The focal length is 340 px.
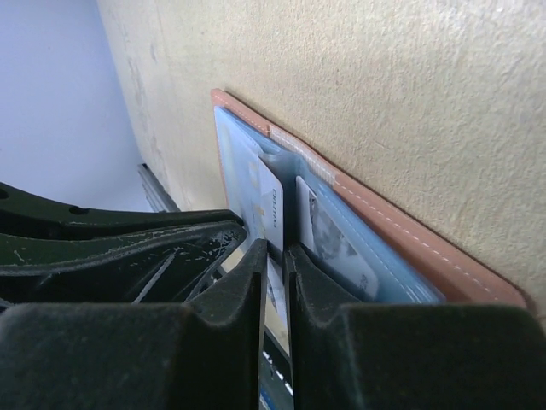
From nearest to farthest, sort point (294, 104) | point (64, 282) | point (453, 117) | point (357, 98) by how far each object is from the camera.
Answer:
point (453, 117) < point (357, 98) < point (294, 104) < point (64, 282)

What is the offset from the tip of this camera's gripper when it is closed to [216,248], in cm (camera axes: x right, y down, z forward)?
(-3.0, 0.4, 2.0)

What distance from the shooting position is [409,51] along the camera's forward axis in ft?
0.242

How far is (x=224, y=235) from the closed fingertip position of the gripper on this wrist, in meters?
0.032

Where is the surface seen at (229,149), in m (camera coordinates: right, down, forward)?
(-0.024, -0.030, 0.168)

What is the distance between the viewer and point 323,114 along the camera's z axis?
0.353 feet

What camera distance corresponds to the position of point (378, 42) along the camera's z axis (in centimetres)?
8.0

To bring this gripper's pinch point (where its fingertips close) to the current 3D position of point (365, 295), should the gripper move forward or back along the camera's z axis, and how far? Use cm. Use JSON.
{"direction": "back", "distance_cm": 4.8}

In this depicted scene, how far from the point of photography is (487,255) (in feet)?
0.236

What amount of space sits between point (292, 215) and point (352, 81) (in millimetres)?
59

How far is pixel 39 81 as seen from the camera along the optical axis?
0.538 metres

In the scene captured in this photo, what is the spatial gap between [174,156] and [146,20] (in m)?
0.123

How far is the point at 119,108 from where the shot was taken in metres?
0.608

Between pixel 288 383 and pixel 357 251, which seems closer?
pixel 357 251

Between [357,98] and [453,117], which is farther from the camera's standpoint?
[357,98]

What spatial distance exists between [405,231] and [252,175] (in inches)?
2.98

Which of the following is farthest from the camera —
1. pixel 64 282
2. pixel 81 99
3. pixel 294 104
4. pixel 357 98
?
pixel 81 99

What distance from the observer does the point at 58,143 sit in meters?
0.581

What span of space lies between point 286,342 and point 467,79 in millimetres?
186

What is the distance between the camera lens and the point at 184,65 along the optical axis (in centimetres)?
22.0

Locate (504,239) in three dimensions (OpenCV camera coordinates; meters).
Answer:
(0.046, 0.006, 0.068)

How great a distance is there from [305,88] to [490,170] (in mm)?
65

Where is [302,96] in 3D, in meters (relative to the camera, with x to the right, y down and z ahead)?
(0.008, -0.039, 0.115)

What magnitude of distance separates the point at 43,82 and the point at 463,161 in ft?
2.173

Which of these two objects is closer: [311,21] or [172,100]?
[311,21]

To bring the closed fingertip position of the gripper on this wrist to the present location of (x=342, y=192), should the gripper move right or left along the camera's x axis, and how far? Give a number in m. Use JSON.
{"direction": "right", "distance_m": 0.022}

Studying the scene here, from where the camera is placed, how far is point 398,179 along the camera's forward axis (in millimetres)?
88
